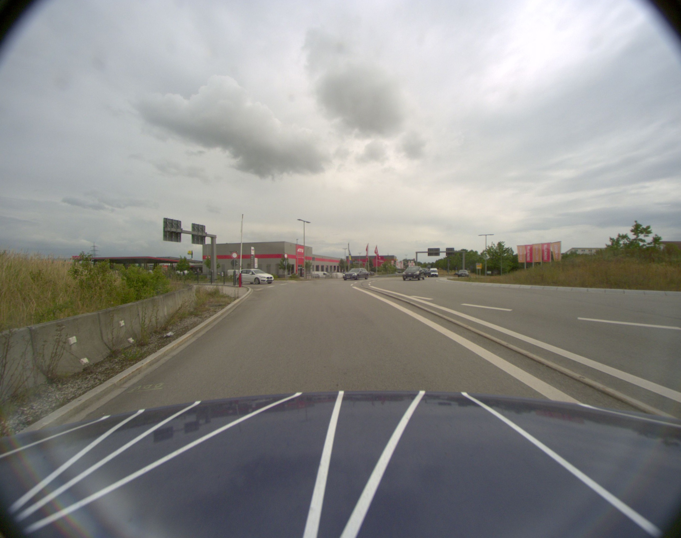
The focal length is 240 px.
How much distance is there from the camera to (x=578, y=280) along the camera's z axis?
14.7 meters

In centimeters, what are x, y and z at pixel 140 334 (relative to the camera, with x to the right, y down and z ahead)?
(-404, 126, 479)

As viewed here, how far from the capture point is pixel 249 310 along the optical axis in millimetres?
9131

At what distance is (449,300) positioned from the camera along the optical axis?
10561 mm

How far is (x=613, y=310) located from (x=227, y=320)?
40.5 feet

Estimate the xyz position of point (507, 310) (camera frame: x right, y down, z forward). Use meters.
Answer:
(5.51, 1.31, 7.96)

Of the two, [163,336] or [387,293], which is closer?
[163,336]

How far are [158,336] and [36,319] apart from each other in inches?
76.2

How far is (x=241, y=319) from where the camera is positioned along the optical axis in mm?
7565

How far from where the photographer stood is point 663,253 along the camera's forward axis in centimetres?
1615

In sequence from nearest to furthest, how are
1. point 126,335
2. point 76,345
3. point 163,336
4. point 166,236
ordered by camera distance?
1. point 76,345
2. point 126,335
3. point 163,336
4. point 166,236

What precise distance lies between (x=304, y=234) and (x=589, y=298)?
27804 millimetres

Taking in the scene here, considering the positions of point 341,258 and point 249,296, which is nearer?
point 249,296

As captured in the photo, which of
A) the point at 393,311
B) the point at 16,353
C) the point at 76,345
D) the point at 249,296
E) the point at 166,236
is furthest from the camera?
the point at 166,236

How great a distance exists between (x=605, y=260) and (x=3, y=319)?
27.5 metres

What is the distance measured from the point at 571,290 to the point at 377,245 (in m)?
40.0

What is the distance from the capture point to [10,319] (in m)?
4.67

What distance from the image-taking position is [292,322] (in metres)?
7.03

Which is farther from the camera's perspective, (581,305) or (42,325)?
(581,305)

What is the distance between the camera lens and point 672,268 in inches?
513

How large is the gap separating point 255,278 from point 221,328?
17757 millimetres

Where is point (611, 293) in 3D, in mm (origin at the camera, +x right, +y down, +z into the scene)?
(12283, 973, 10904)

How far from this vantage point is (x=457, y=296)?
11.7 metres
